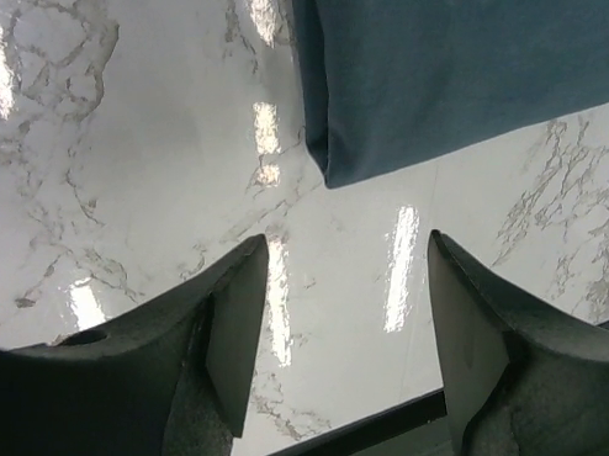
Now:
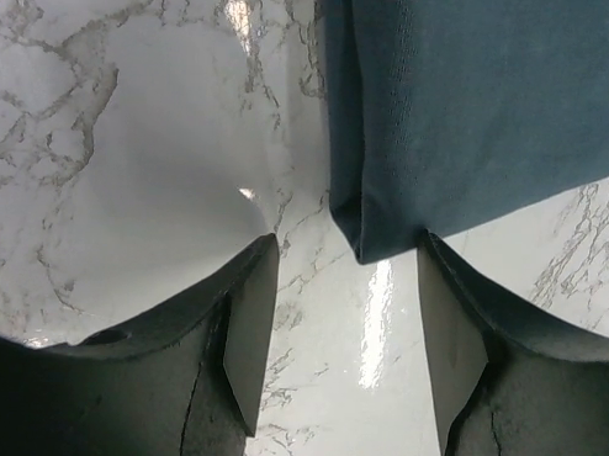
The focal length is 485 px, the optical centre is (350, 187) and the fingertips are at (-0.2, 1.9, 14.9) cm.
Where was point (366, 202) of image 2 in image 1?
[331, 135]
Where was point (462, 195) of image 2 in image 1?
[415, 130]
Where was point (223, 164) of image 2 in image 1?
[211, 103]
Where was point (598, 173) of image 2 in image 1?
[549, 113]
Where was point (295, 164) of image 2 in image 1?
[273, 103]
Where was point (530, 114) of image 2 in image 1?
[477, 59]
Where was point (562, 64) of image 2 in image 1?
[507, 14]
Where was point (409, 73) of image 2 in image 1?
[357, 25]
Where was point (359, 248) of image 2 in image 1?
[327, 175]
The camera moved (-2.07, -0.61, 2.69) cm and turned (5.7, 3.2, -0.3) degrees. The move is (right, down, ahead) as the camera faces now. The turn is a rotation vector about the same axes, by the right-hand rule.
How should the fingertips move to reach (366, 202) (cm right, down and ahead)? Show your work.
Match in image 1: (331, 135)
Lens distortion: small
With the camera's turn undone = (331, 135) rotated by (-5.7, -3.2, 0.3) degrees = (304, 183)
Shift in x = 304 - 366 = -62 px
Pixels from centre = 304 - 350 = -46 px
Depth = (focal length * move right - pixels from centre * move ahead) / shift = (485 * (-2.07) - (-46) * 2.69) / (-62) = (-1003.95 - (-123.74)) / (-62) = -880.21 / (-62) = 14.2 cm
Right of the camera = (x - centre x) * depth / focal length = (366 - 350) * 14.2 / 485 = 0.5 cm
Down from the camera = (y - centre y) * depth / focal length = (202 - 187) * 14.2 / 485 = 0.4 cm
From the fingertips = (right, down, depth) - fingertips = (0.5, 0.4, 14.2) - (-0.2, 1.9, 14.9) = (0.7, -1.5, -0.7) cm
Would closing now pinch that exact spot? maybe
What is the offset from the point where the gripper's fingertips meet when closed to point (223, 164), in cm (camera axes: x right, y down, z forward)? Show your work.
Match in image 1: (211, 103)
Lens distortion: small
With the camera's turn undone = (211, 103) rotated by (-5.7, -3.2, 0.3) degrees = (183, 150)
Shift in x = 183 - 223 = -40 px
Pixels from centre = 183 - 350 = -167 px
Depth = (focal length * move right - pixels from centre * move ahead) / shift = (485 * (-2.07) - (-167) * 2.69) / (-40) = (-1003.95 - (-449.23)) / (-40) = -554.72 / (-40) = 13.9 cm
Right of the camera = (x - centre x) * depth / focal length = (223 - 350) * 13.9 / 485 = -3.6 cm
Down from the camera = (y - centre y) * depth / focal length = (164 - 187) * 13.9 / 485 = -0.7 cm
From the fingertips = (right, down, depth) - fingertips = (-3.6, -0.7, 13.9) - (-0.2, 1.9, 14.9) = (-3.4, -2.6, -1.0) cm
Would closing now pinch that exact spot? no
